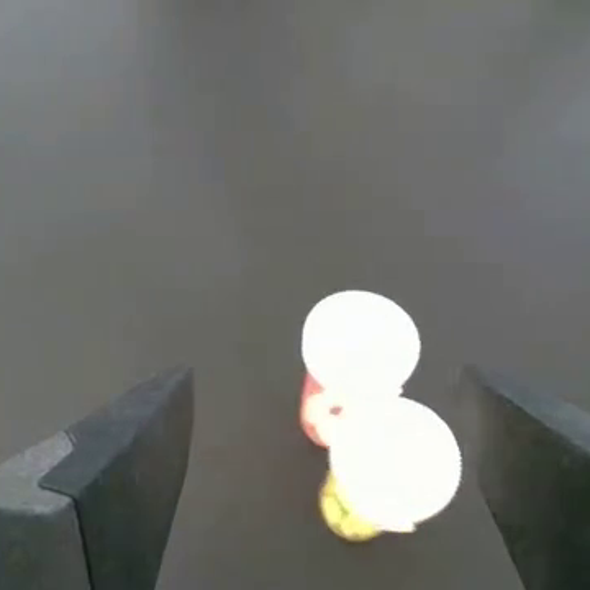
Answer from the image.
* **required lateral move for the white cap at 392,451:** right
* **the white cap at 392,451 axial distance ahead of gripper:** 0.5cm
